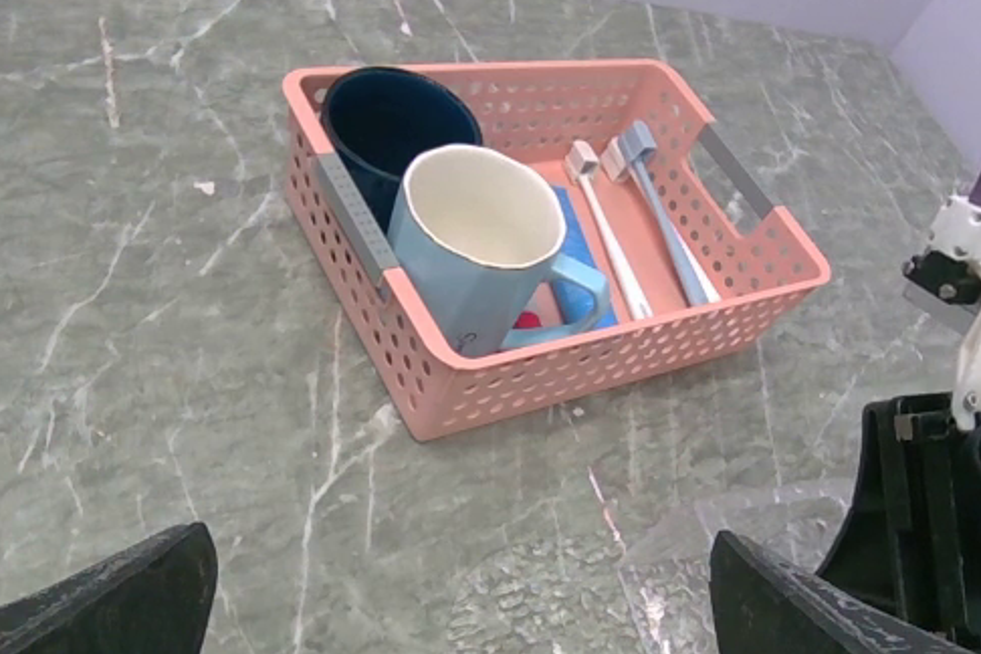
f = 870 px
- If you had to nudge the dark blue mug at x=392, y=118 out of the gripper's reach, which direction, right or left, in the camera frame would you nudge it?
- Left
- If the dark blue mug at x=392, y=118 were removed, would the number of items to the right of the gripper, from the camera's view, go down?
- No
